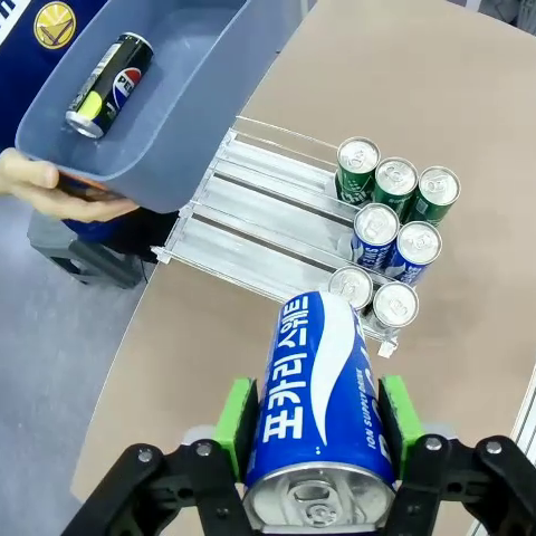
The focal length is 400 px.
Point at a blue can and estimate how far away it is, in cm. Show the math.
Pixel: (376, 223)
Opposite edges: (355, 229), (392, 242)
Size in pixels = √((392 - 355)² + (242 - 229)²) = 39 px
Actual size ≈ 4.4 cm
Distance = focal length × actual size / size in pixels = 400 × 4.4 / 39 = 45.1 cm
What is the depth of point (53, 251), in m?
1.157
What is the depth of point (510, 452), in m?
0.096
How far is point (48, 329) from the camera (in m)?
1.465
